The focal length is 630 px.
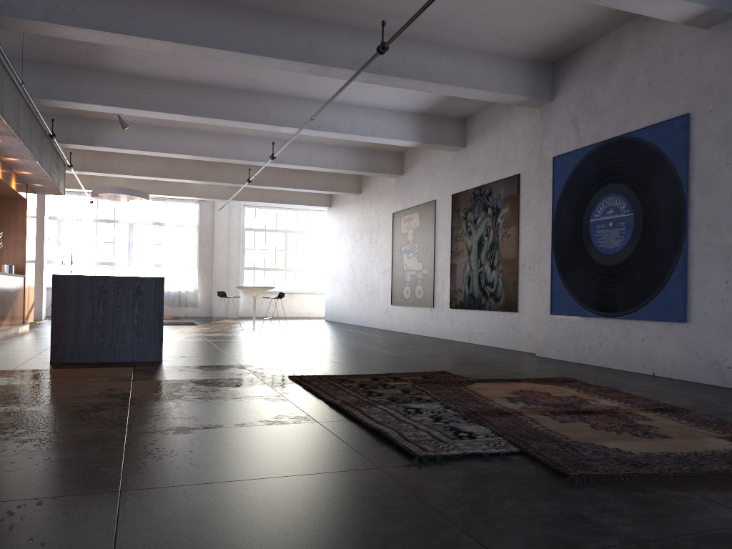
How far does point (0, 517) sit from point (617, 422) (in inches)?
129

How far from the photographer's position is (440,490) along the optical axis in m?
2.60

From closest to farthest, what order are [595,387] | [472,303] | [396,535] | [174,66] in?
[396,535] → [595,387] → [174,66] → [472,303]

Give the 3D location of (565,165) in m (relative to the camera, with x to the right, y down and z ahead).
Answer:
(2.24, -1.60, 8.25)

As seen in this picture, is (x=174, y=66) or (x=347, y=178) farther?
(x=347, y=178)

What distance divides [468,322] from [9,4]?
7.80 m

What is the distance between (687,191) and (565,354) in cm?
265

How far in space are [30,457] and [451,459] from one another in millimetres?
2013

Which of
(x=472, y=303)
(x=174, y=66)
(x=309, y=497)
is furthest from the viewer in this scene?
(x=472, y=303)

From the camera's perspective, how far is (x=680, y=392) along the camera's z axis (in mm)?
5510

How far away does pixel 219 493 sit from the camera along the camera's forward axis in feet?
8.25

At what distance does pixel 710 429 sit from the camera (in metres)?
3.82

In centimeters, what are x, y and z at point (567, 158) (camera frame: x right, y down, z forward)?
(226, -168, 819)

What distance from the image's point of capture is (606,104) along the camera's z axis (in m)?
7.55

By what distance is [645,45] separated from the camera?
274 inches

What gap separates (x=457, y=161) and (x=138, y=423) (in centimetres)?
883

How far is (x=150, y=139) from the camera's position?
477 inches

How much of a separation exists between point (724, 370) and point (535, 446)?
142 inches

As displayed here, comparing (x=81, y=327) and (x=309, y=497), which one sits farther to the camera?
(x=81, y=327)

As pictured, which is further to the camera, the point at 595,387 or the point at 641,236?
the point at 641,236

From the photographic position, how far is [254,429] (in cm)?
372

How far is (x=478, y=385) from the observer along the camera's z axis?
551 centimetres

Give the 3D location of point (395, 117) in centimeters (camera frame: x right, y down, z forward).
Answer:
(4, -292, 1083)
